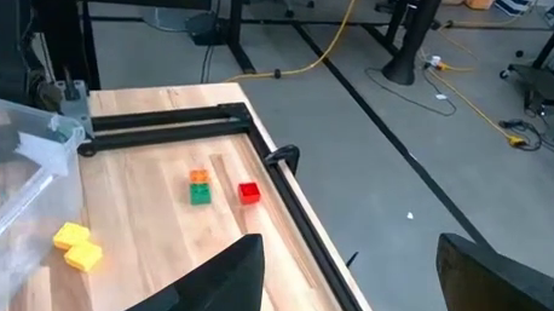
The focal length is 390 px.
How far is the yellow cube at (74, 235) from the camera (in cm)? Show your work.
True size: about 4.3 cm
Opposite edges: (55, 235), (88, 235)
Size in the image = 88 - 55 = 33 px
Depth = focal length * true size / size in the image = 390 * 4.3 / 33 = 50.8 cm
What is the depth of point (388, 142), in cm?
241.9
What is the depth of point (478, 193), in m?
2.263
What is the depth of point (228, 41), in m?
2.743
